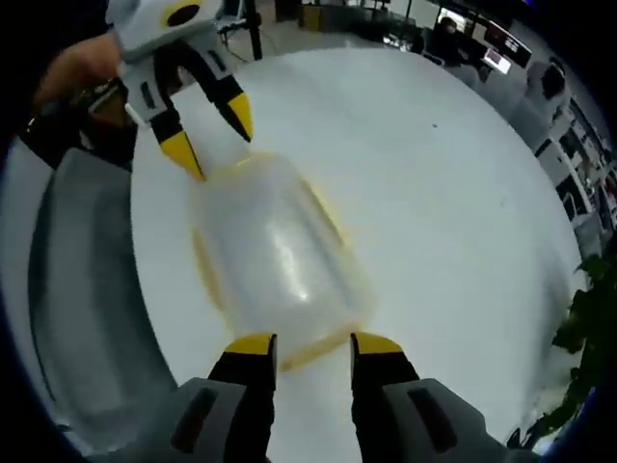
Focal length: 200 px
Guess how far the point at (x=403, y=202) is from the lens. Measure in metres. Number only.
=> 0.252
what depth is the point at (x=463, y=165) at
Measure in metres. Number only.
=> 0.290
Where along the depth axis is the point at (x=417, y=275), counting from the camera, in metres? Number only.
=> 0.216
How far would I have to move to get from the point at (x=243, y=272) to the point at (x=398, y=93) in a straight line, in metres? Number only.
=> 0.507
